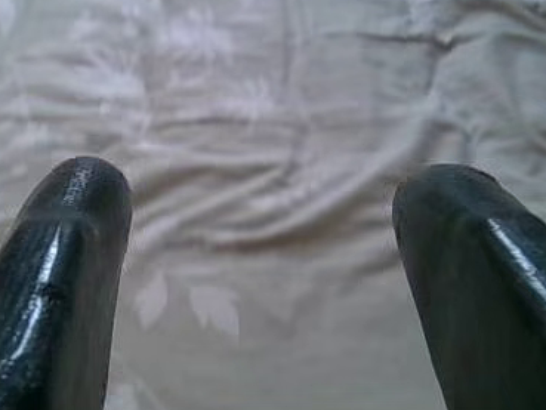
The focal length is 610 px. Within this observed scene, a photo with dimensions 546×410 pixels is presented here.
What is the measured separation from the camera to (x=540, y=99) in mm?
571

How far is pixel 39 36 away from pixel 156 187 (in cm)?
22.8

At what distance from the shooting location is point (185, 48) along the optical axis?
0.567 meters

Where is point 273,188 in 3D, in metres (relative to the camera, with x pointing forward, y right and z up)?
(0.464, -0.002, 0.013)

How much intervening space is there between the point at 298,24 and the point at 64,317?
58.4 centimetres

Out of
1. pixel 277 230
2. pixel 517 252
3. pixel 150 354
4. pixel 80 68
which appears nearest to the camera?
pixel 517 252

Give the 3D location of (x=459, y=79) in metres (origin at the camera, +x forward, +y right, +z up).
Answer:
(0.578, 0.177, 0.121)

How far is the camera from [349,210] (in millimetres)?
458

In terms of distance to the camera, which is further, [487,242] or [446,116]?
[446,116]

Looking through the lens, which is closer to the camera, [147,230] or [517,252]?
[517,252]

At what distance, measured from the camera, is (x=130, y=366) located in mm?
361

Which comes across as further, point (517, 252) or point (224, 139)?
point (224, 139)

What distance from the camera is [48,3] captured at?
0.589m

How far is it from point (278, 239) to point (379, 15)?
32.1cm

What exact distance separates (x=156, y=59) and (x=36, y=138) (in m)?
0.143

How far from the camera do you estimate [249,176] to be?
1.538 feet

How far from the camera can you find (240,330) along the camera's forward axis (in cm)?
38.5

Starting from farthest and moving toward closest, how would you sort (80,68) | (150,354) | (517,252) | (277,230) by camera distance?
(80,68)
(277,230)
(150,354)
(517,252)

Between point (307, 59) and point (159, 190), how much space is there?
0.708 feet

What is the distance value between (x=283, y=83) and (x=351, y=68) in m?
0.072

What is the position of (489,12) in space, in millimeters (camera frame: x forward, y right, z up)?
(655, 234, 210)

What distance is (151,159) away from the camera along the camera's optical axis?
469 mm

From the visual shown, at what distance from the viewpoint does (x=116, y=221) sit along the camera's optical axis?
0.304 feet
